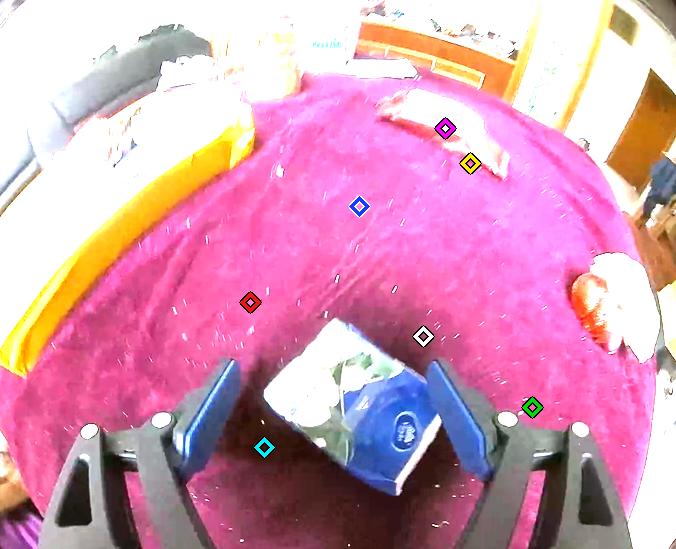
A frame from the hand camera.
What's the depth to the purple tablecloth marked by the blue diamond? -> Approximately 0.215 meters.
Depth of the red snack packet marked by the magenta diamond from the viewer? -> Approximately 0.276 meters.
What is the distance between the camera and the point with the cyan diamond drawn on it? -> Approximately 0.116 meters.
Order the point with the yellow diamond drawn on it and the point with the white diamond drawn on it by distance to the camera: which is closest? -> The point with the white diamond drawn on it.
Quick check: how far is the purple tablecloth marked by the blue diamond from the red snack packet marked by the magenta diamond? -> Approximately 0.169 meters.
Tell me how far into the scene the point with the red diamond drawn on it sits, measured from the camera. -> Approximately 0.161 meters.
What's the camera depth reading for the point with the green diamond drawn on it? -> Approximately 0.131 meters.
